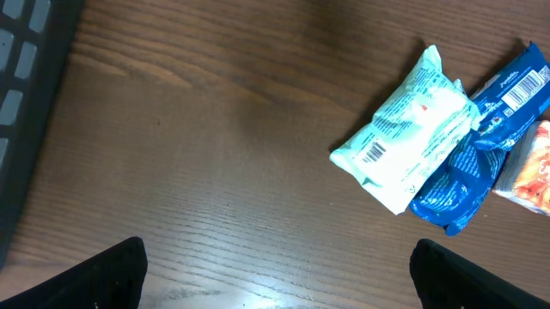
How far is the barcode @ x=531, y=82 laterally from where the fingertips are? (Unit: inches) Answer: 8.7 in to the right
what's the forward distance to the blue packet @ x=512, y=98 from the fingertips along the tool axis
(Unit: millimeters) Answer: Approximately 167 mm
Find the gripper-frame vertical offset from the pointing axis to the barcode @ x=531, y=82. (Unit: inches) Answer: 0.9 in up
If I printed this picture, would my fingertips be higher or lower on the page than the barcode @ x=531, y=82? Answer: Lower
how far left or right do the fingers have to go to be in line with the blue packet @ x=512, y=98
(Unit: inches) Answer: 8.0 in to the right
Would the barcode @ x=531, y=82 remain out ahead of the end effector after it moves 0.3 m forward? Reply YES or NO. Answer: NO
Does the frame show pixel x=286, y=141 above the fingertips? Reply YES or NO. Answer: YES
